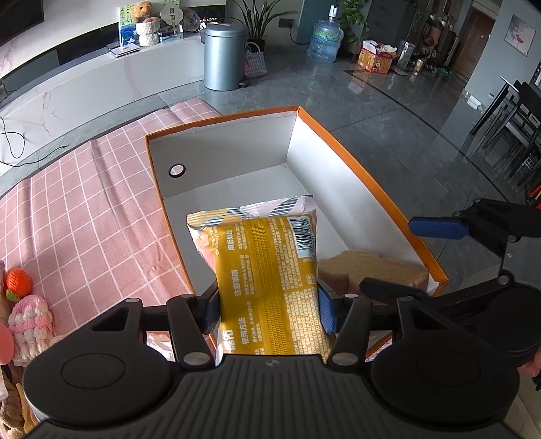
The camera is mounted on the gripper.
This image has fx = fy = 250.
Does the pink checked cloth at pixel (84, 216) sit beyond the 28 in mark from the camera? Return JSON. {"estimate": false}
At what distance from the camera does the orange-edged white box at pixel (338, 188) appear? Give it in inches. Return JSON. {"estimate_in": 12}
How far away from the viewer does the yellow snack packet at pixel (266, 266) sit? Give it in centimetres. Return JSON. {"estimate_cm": 13}
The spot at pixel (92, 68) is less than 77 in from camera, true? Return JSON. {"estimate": true}
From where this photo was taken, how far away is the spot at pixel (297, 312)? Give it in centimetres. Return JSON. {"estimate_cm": 12}
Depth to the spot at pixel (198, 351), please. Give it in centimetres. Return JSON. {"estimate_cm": 6}
